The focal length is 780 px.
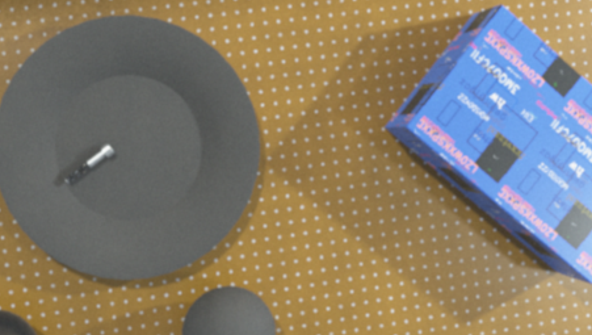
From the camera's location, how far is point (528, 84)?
19.28 inches

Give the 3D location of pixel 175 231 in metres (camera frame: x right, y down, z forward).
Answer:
(-0.075, 0.040, 0.480)

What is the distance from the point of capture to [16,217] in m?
0.456

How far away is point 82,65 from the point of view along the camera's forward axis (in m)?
0.464

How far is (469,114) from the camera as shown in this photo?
48.3 cm

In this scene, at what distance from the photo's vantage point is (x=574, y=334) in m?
0.549

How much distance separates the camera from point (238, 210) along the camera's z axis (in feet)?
1.585

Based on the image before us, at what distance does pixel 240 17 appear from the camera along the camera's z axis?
19.40 inches

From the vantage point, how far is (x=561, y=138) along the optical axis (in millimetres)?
496

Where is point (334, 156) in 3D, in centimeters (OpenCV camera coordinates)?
(2.4, -0.7, 50.9)
